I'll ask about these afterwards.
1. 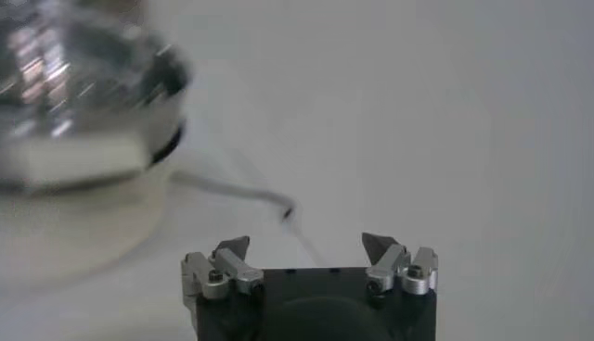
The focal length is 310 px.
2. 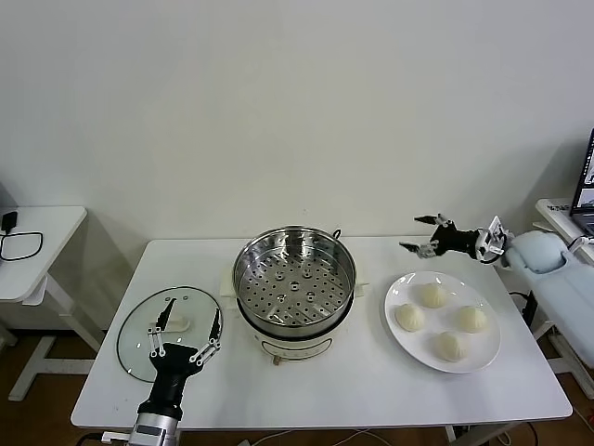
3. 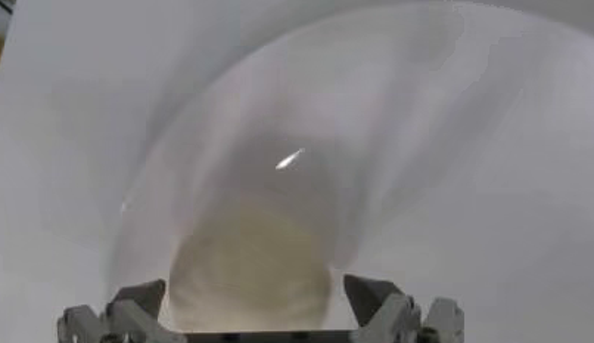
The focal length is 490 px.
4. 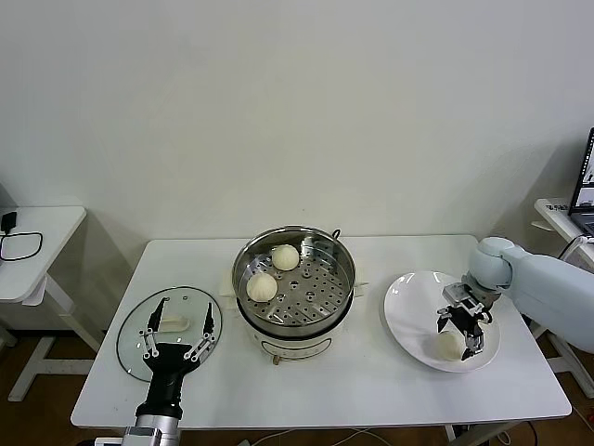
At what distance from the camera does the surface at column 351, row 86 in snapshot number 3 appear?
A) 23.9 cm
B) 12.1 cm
A
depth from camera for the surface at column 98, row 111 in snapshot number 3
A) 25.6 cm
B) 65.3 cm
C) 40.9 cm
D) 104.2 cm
A
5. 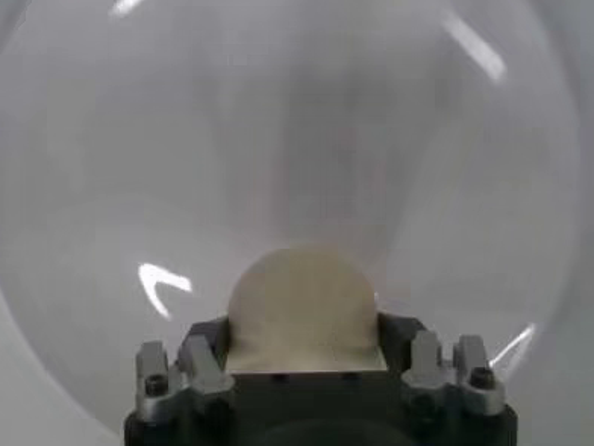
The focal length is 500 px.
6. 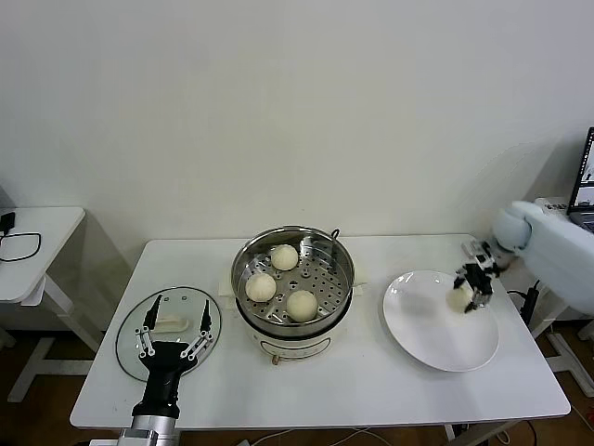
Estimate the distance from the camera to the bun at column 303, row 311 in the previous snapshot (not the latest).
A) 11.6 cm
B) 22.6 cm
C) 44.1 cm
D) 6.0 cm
B
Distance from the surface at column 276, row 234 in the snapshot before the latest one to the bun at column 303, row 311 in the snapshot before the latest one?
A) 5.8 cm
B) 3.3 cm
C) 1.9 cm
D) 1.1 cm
A
